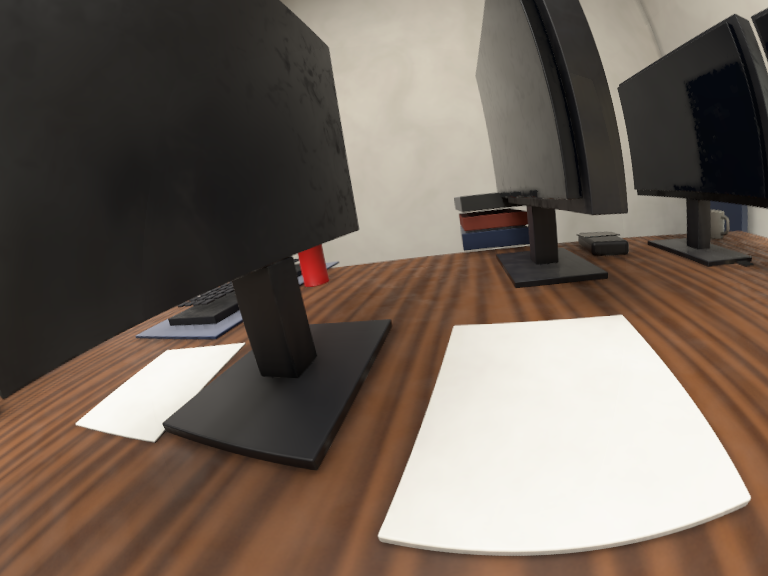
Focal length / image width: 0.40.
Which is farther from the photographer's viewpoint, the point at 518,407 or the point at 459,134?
the point at 459,134

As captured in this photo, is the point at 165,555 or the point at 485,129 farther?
the point at 485,129

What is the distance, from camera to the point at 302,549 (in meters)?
0.12

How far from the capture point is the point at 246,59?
0.23 metres

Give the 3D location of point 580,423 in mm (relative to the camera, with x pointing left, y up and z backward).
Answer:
(-135, -93, -168)

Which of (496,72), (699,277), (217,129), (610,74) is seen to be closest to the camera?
(217,129)

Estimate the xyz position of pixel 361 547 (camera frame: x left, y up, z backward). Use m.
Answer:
(0.012, -0.139, -0.123)

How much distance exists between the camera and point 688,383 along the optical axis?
0.16 m

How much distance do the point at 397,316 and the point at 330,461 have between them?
0.29 meters

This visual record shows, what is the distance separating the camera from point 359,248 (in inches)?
69.38

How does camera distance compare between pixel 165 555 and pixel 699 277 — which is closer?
pixel 165 555

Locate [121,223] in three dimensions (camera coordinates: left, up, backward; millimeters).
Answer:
(146, 36, -125)

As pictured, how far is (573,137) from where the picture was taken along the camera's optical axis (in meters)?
0.27

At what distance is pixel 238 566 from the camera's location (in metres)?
0.11

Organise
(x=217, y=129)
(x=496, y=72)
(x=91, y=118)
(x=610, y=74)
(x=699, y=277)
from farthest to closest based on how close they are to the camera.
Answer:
(x=610, y=74), (x=496, y=72), (x=699, y=277), (x=217, y=129), (x=91, y=118)

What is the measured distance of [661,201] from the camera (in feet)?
4.09

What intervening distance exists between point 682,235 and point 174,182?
121.4 centimetres

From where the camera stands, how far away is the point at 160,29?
4.84 inches

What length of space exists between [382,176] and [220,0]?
148.6 cm

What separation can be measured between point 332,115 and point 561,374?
47.9 centimetres

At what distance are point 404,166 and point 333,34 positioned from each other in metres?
0.98

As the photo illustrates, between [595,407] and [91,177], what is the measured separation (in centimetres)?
35.0

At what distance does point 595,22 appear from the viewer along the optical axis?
1017 mm
